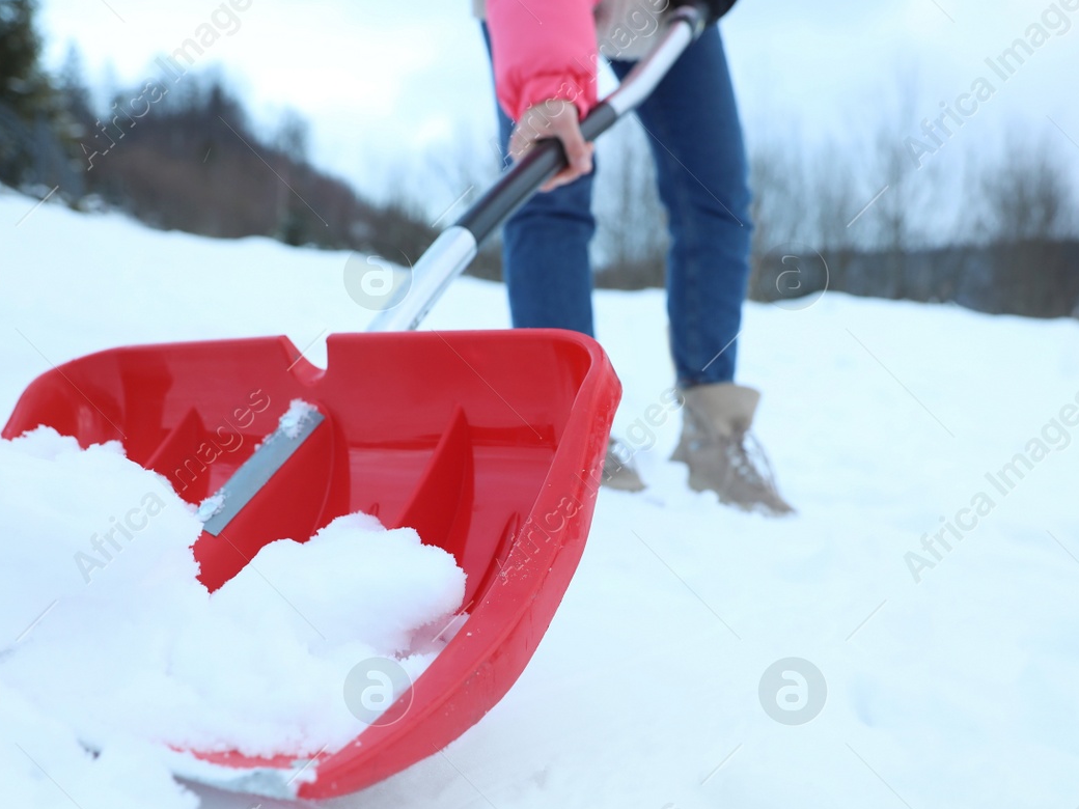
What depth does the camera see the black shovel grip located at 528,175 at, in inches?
42.0 in

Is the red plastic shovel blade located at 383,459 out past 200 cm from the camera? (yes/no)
no

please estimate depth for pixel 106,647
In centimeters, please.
71.3 cm

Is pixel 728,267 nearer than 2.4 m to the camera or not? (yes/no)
yes

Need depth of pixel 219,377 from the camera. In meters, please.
0.949 m

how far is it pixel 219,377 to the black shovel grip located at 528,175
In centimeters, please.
35.9 cm

